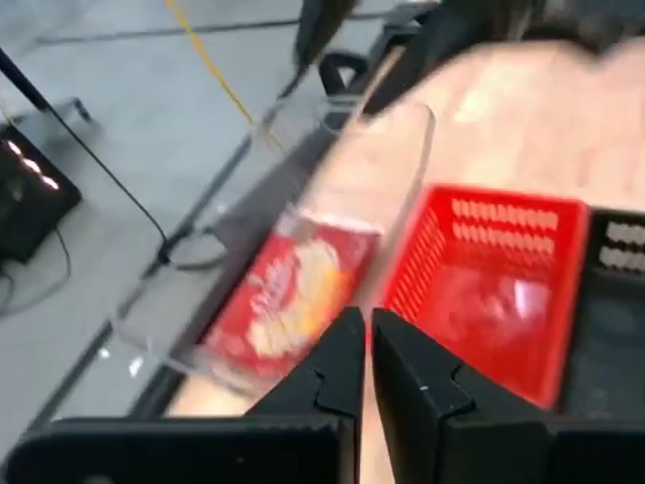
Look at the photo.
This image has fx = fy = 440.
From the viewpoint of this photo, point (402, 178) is 45 cm away.
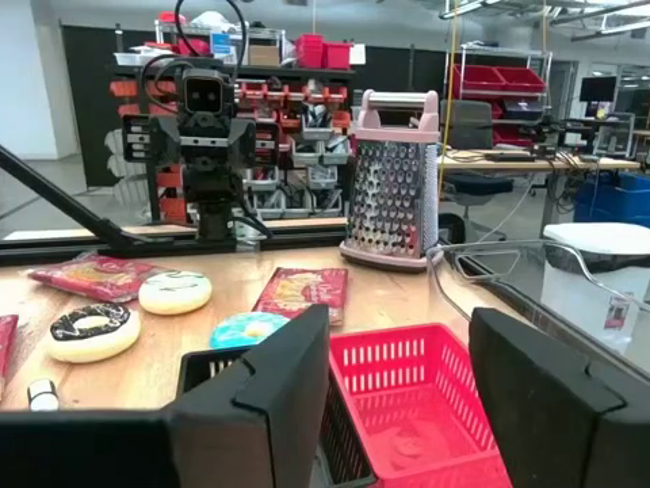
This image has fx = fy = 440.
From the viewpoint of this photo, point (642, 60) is 471 cm away.
